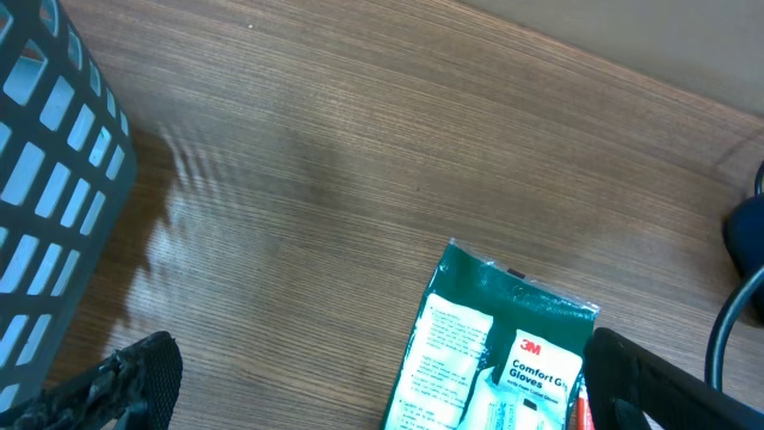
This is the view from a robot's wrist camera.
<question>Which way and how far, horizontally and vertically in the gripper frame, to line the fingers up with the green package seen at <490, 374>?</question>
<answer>Right by 78 mm; down by 155 mm</answer>
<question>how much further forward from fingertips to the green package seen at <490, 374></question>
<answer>131 mm</answer>
